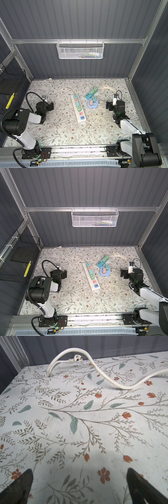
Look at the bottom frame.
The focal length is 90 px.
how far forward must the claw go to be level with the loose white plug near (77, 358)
0.328 m
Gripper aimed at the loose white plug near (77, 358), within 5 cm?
no
